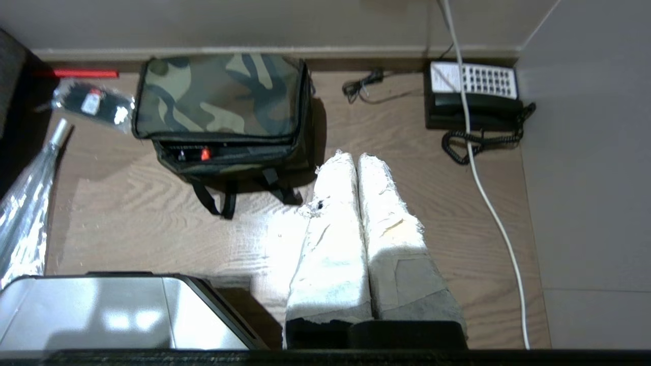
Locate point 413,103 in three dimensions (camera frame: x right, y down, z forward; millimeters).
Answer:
(210, -200, 809)

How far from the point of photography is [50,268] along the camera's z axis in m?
0.717

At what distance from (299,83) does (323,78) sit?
22.2cm

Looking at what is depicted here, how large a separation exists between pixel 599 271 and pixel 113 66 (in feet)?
3.708

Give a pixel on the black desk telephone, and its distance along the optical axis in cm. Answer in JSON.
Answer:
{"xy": [470, 99], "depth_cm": 72.3}

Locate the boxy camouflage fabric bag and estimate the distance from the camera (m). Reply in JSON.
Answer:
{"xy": [218, 96], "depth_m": 0.626}

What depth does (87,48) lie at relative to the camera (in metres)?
0.790

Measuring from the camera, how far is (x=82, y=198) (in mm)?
763

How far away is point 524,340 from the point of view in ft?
2.131

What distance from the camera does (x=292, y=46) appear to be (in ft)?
2.528

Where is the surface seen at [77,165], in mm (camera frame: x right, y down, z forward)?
(-607, -48, 787)

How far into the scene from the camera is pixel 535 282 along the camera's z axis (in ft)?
2.229

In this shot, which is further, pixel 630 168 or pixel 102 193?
pixel 102 193

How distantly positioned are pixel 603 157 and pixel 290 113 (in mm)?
525

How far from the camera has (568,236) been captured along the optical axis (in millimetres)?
601

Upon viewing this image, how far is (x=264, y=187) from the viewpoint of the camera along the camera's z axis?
2.479ft

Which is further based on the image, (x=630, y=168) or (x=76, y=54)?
(x=76, y=54)

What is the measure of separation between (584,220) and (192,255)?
29.96 inches
